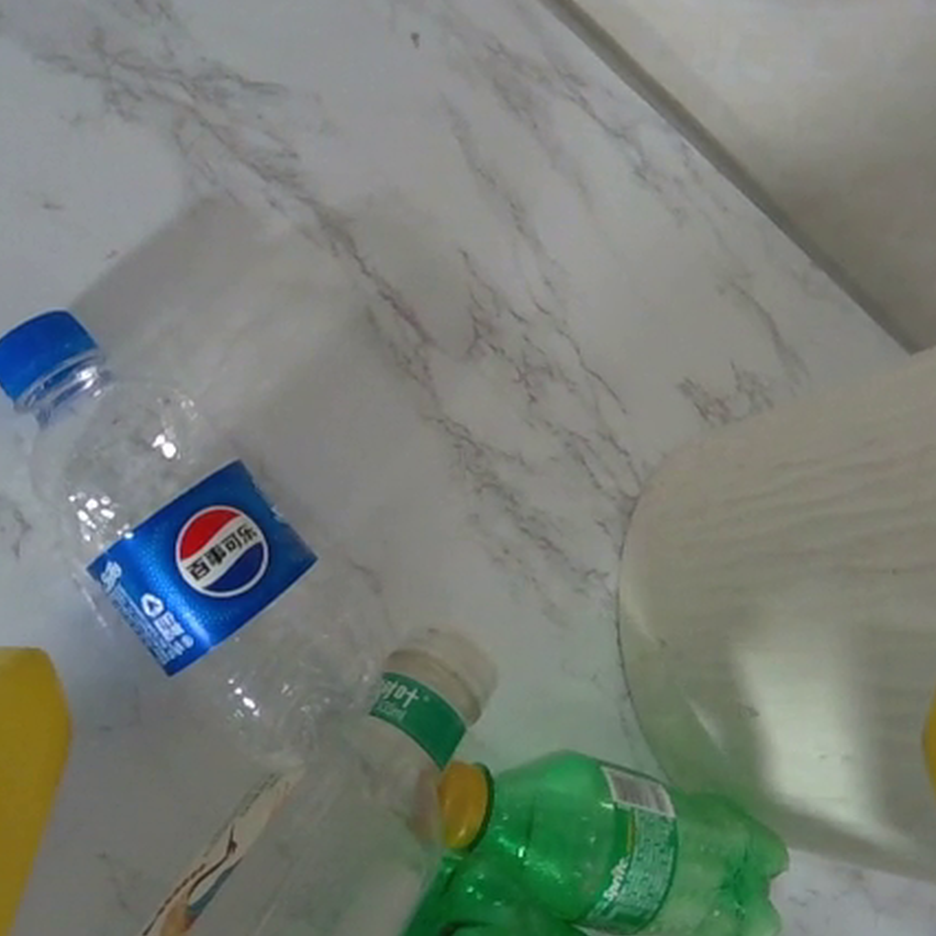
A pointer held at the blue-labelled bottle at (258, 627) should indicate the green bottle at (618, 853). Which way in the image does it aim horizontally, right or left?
right
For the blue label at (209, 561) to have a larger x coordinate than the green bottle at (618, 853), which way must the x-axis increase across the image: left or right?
left
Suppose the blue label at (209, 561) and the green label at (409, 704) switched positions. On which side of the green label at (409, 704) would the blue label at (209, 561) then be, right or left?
right
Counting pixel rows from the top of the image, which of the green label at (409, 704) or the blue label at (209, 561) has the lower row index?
the blue label
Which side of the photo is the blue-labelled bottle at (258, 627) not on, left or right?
right
